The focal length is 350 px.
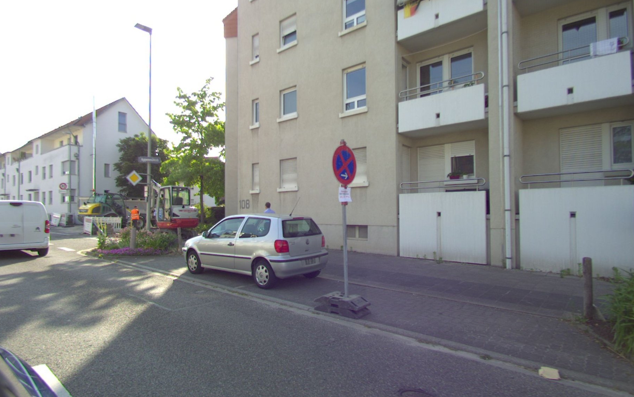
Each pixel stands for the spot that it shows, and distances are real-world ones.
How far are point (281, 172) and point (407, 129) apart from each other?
5525 mm

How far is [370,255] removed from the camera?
11.2m

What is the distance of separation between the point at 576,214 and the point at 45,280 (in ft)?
39.5

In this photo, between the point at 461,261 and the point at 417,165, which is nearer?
the point at 461,261

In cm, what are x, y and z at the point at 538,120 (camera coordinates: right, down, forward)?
(579, -197, 936)

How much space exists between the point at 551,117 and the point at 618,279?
3986mm

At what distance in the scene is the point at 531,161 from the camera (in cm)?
954

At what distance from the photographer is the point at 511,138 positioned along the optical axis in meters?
8.74

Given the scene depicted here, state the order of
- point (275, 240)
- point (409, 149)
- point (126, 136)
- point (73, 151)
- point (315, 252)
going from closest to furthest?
1. point (275, 240)
2. point (315, 252)
3. point (409, 149)
4. point (73, 151)
5. point (126, 136)

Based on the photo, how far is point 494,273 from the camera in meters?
8.72

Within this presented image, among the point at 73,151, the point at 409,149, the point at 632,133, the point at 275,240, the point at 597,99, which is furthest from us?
the point at 73,151

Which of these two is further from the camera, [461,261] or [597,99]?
[461,261]

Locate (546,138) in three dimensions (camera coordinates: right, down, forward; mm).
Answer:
(5968, -1509, 9327)

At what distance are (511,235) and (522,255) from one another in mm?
535

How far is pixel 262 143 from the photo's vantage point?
14.7m

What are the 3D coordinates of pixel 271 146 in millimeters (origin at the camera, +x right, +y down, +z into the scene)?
(-1885, -2091, 14329)

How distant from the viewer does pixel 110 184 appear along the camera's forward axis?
36.7m

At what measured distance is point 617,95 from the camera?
756 centimetres

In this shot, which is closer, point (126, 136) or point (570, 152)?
point (570, 152)

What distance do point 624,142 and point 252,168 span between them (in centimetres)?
1200

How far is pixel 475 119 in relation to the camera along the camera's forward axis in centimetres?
928

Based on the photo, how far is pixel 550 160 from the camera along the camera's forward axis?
9.28m

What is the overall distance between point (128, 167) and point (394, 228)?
3152 cm
